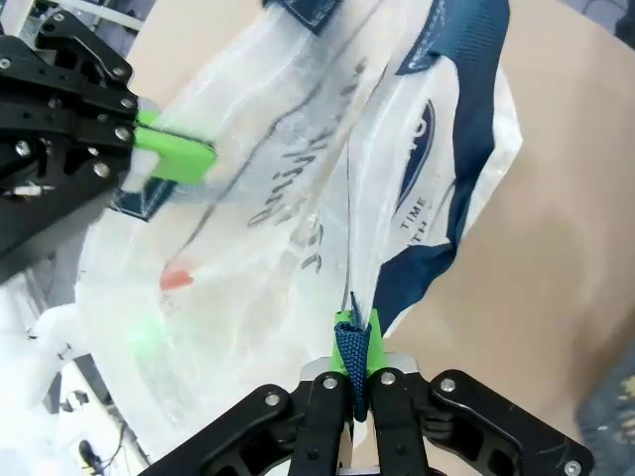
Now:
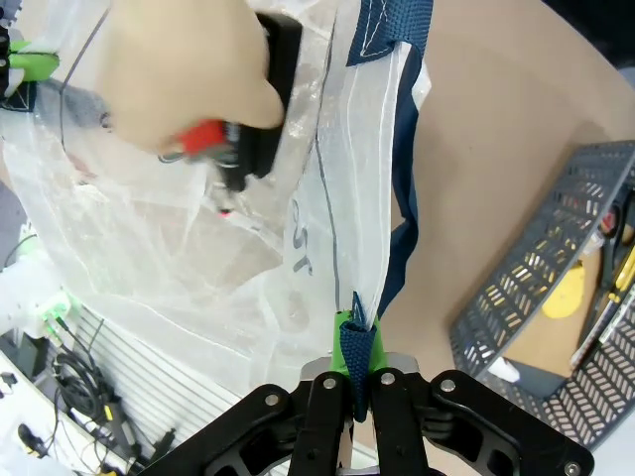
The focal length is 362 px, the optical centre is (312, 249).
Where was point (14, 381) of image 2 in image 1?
[86, 400]
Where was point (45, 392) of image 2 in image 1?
[114, 417]
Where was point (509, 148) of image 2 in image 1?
[604, 220]
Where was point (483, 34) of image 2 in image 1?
[574, 91]
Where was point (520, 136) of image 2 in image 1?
[615, 206]
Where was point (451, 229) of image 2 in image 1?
[539, 311]
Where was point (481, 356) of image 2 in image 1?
hidden
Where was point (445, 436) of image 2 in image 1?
on the gripper
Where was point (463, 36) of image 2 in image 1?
[554, 94]
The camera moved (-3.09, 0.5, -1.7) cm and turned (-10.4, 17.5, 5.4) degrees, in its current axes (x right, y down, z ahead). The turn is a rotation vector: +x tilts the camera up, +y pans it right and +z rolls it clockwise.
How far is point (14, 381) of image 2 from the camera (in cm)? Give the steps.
Same point in image 1: (86, 400)
Lens distortion: too large to triangulate
Depth by eye ≈ 66.7 cm
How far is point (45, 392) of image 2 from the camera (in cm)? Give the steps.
Same point in image 1: (114, 417)
Lens distortion: too large to triangulate
Depth by eye ≈ 68.6 cm
